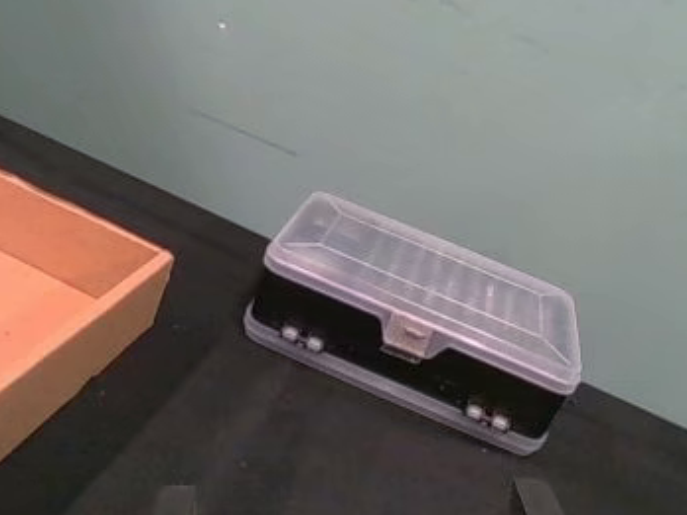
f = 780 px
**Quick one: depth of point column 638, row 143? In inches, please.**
It's roughly 25.6 in from the lens.

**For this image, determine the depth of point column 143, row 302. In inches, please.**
Approximately 13.2 in.

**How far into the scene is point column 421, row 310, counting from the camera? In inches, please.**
I'd say 14.3 in.

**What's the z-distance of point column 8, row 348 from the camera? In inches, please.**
12.3 in.

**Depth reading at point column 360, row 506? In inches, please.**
Depth: 12.2 in.

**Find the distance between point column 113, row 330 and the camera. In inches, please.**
It's about 12.4 in away.

